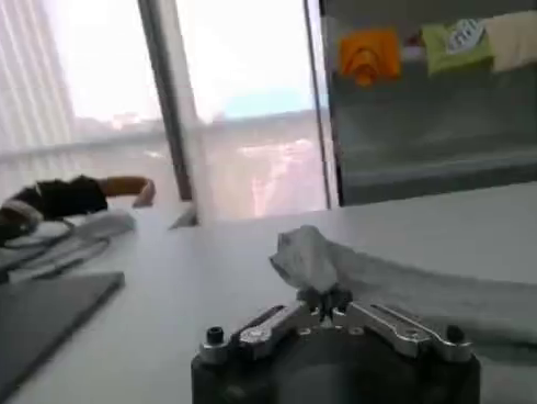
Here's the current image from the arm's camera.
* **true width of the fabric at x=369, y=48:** 0.18 meters
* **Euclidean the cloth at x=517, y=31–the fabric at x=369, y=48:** 0.45 meters
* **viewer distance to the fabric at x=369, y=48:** 1.07 meters
